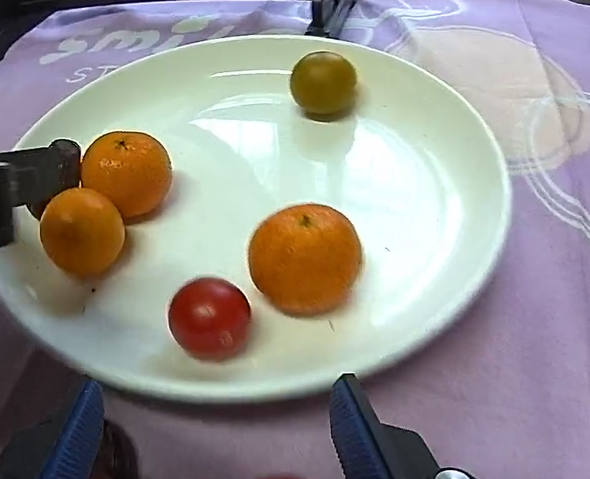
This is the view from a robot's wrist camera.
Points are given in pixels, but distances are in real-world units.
1. Tell me the distance between the spot at (427,63) and the spot at (378,65).
roughly 0.06 m
2. Would you say the spot at (158,153) lies more than 0.1 m from where the camera is? True or false?
true
3. The spot at (427,63) vs the spot at (176,23): is the first one nearer the camera? True or false?
true
4. Which is the far one, the spot at (392,98) or the spot at (16,12)?
the spot at (16,12)
5. Is the spot at (378,65) more remote from the camera than the spot at (477,320)? True or false?
true
6. So how far is the spot at (158,153) from the spot at (16,12)?
roughly 0.38 m
